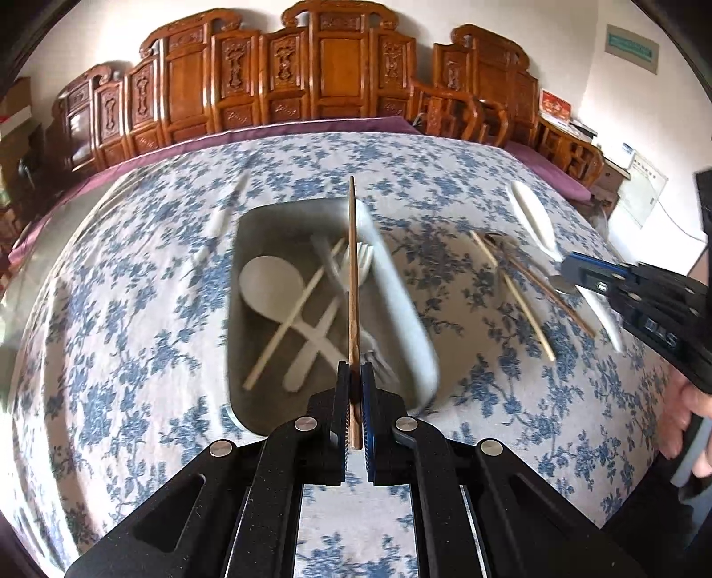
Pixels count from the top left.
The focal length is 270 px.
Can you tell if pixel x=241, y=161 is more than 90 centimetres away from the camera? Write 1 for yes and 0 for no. 0
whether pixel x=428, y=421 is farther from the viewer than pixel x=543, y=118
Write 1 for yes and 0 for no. 0
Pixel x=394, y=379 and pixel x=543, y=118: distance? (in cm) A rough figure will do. 174
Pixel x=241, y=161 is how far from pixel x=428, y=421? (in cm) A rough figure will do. 52
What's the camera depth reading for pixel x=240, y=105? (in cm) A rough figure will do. 89
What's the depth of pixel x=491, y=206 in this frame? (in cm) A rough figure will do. 38
